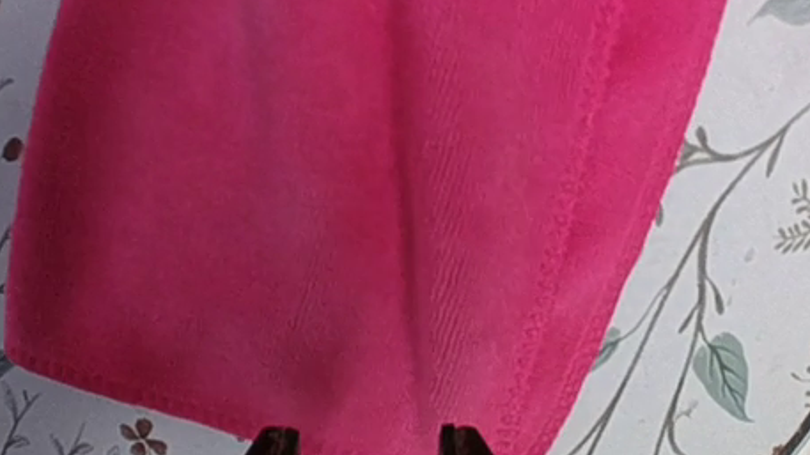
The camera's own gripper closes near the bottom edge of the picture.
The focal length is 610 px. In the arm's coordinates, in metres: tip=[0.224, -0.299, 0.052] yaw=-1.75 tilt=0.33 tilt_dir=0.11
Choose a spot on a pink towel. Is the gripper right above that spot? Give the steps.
Pink towel: pixel (394, 2)
Where the gripper would land: (387, 341)
Offset right in the picture ≈ 0.002 m
Offset up in the picture ≈ 0.078 m
Picture right, in the arm's axes = (cos(yaw), sin(yaw)) = (cos(-1.75), sin(-1.75)) = (-0.178, -0.984)
Picture up, in the arm's axes = (-sin(yaw), cos(yaw)) = (0.984, -0.178)
Move = offset right * picture right + offset up * picture up = 0.002 * (-0.178, -0.984) + 0.078 * (0.984, -0.178) = (0.076, -0.016) m
New position = tip + move = (0.224, -0.299) + (0.076, -0.016) = (0.300, -0.315) m
Length of the move = sqrt(0.076^2 + (-0.016)^2) = 0.078 m
Lined up (within 0.02 m)? 0.078 >= 0.02, so no
